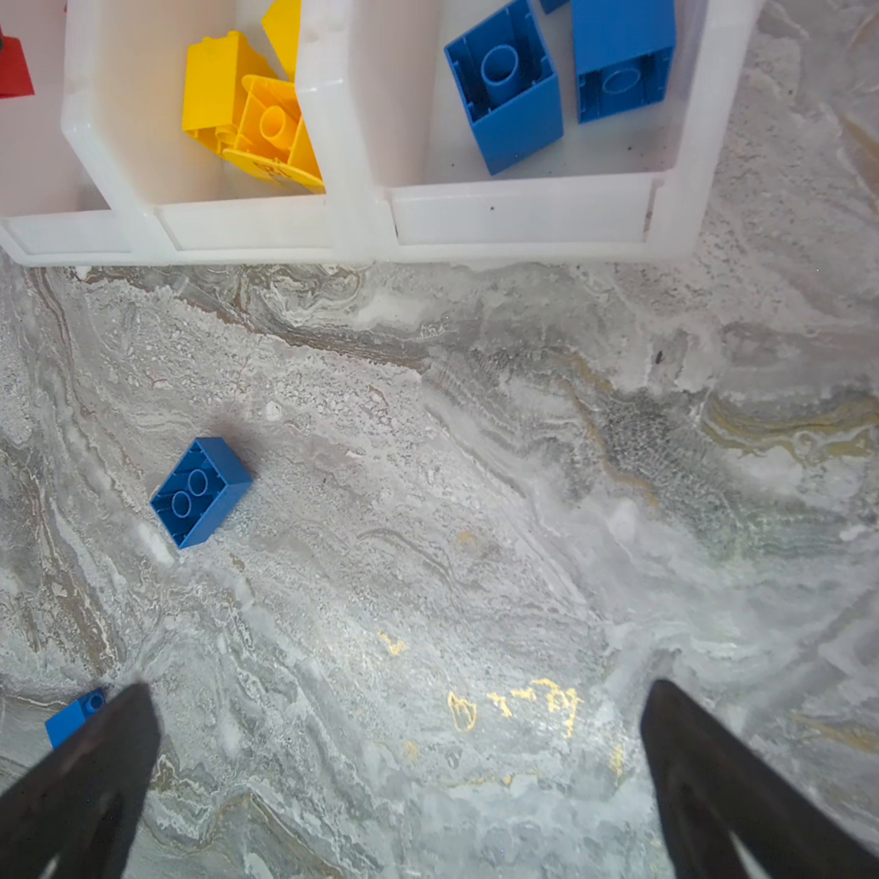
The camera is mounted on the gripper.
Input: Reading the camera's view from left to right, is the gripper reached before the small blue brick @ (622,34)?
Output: yes
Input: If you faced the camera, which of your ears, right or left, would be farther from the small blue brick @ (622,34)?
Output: right
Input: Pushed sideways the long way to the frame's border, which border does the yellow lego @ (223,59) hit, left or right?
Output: right
